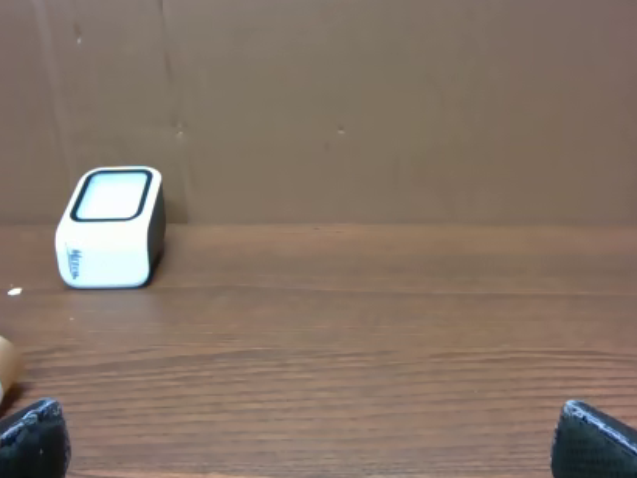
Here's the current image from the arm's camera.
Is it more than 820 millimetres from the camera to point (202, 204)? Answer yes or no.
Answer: No.
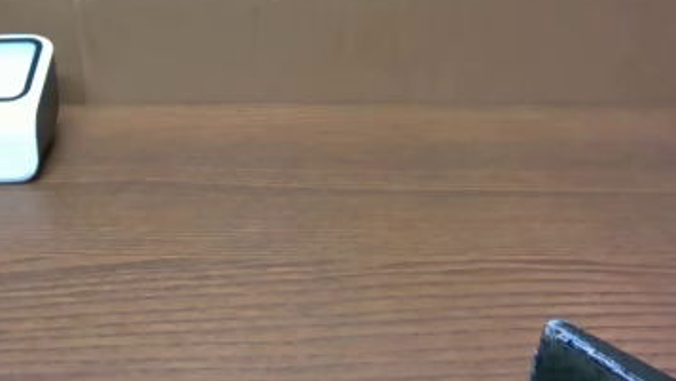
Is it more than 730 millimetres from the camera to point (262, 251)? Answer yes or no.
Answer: No.
